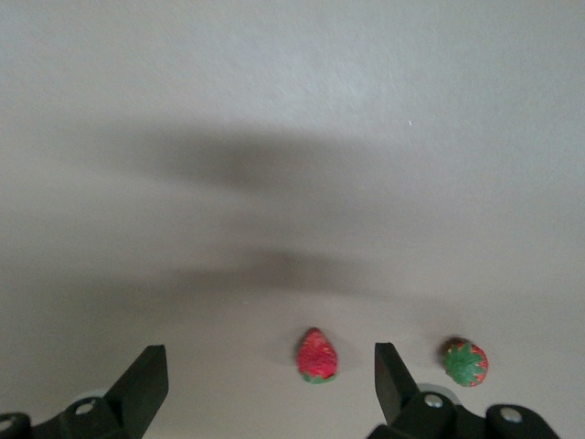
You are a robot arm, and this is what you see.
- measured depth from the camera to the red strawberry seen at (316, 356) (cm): 26
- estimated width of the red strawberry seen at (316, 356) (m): 0.03
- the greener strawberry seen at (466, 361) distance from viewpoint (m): 0.26
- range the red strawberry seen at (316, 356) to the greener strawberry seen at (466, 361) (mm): 110
